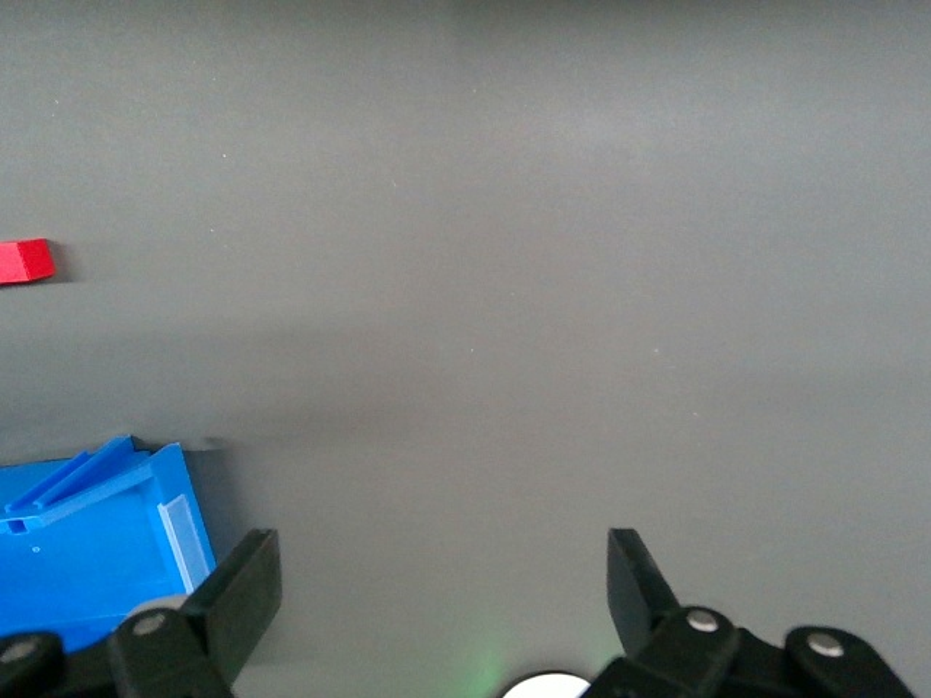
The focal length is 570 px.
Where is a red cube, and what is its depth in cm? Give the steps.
Pixel: (25, 261)
Opposite edges: (24, 239), (28, 282)
Size in pixels = sqrt((28 - 24)^2 + (282 - 239)^2) = 43 px
Actual size ≈ 4.0 cm
Distance from the camera = focal length * actual size / size in pixels = 570 * 4.0 / 43 = 53.0 cm
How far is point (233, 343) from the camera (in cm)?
56.7
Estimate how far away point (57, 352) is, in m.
0.564
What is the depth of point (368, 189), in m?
0.525
